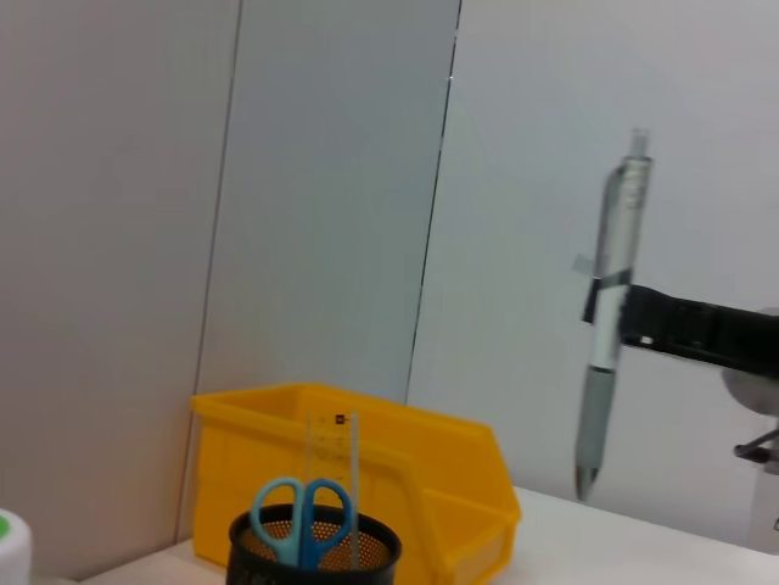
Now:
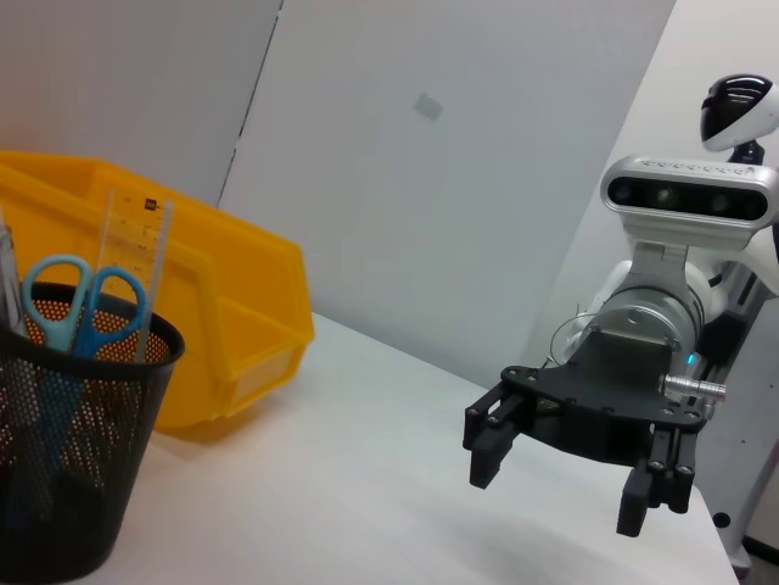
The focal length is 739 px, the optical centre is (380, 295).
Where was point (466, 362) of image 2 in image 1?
[694, 517]
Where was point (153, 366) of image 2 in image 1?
[377, 570]
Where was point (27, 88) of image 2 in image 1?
[238, 335]
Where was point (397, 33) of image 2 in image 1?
[541, 208]
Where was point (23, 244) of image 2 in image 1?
[251, 470]
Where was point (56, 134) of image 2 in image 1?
[264, 368]
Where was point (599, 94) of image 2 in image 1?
[760, 216]
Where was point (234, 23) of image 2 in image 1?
[394, 237]
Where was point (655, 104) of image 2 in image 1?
out of view
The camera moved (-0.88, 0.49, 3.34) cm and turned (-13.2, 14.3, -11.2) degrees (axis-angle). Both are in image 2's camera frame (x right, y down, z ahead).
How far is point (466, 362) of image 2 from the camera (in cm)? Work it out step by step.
Same point in image 1: (694, 517)
Lens distortion: small
Without the rotation = (694, 517) rotated by (13.2, -14.3, 11.2) degrees = (458, 366)
Parallax in x = 458 − 466 = -8 px, too small to triangulate
Estimated depth ≈ 86.1 cm
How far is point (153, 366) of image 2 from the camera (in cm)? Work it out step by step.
Same point in image 1: (377, 570)
Lens distortion: small
Without the rotation = (377, 570) rotated by (13.2, -14.3, 11.2) degrees = (157, 372)
Parallax in y = 372 − 366 = 6 px, too small to triangulate
Estimated depth ≈ 30.2 cm
